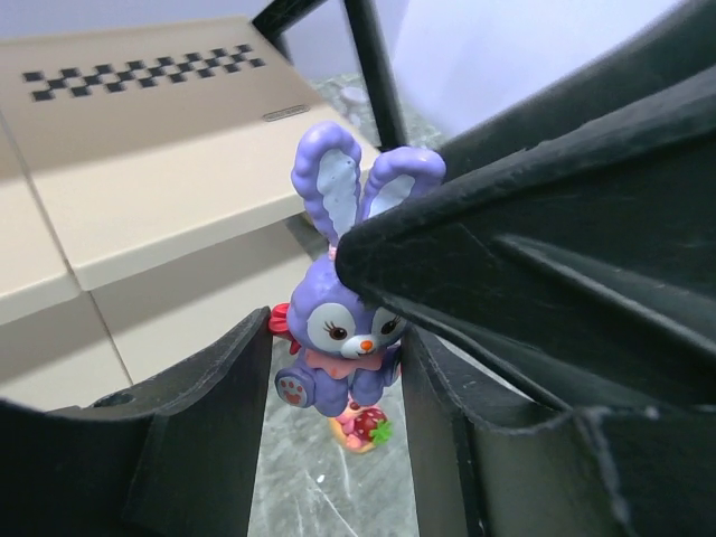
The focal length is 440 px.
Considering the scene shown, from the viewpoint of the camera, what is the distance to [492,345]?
0.08m

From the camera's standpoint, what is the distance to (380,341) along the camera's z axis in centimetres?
12.1

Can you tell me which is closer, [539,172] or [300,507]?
[539,172]

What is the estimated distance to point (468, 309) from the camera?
0.269ft

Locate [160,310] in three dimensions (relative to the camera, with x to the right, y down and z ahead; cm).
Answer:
(-20.3, 4.1, 45.3)

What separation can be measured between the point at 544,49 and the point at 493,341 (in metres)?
0.70

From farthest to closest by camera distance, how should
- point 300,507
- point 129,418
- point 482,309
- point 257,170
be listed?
point 300,507
point 257,170
point 482,309
point 129,418

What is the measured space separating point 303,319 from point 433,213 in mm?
53

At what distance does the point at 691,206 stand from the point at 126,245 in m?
0.26

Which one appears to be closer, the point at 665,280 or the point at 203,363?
the point at 665,280

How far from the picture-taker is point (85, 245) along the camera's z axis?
0.809 feet

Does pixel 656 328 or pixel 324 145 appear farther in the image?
pixel 324 145

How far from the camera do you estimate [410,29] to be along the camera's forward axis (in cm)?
81.4

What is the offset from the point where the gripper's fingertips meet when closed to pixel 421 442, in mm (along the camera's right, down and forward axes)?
(22, 24, -43)

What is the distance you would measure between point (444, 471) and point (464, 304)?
0.03 m

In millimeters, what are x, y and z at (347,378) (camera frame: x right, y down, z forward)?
(-3, 32, 131)

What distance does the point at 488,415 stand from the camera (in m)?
0.07

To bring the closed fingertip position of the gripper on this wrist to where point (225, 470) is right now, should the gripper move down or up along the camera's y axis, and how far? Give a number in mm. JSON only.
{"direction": "down", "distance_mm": 26}

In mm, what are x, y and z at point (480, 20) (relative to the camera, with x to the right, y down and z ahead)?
(200, -404, 699)

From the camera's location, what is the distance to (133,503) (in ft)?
0.20

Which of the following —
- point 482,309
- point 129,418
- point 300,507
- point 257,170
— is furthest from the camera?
point 300,507

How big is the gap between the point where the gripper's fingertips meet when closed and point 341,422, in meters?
0.30

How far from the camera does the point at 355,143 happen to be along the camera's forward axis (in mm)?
98

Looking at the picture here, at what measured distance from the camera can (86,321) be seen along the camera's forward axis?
1.407 ft

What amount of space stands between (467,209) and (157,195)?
0.841ft

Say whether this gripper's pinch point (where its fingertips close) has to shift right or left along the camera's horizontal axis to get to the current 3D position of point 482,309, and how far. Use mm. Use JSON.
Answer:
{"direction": "right", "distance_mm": 29}

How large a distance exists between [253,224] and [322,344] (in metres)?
0.20
